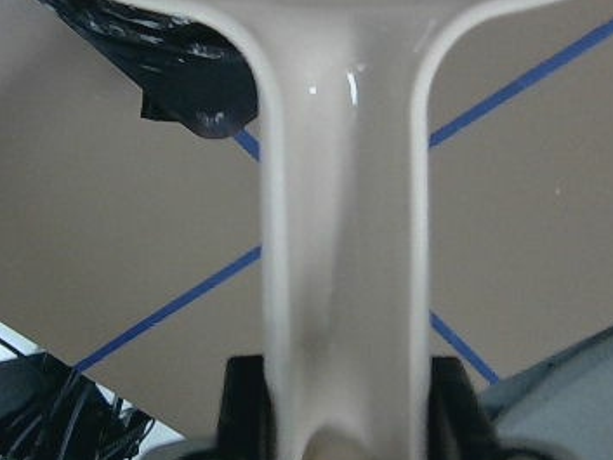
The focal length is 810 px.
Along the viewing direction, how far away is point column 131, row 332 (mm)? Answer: Maybe 604 millimeters.
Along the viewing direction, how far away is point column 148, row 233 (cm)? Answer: Its depth is about 54.2 centimeters.
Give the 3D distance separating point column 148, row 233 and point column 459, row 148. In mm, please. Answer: Around 211 millimeters.
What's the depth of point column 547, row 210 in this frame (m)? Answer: 0.557 meters, roughly.
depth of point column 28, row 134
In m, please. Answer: 0.481 meters or so.
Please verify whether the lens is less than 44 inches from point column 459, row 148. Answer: yep
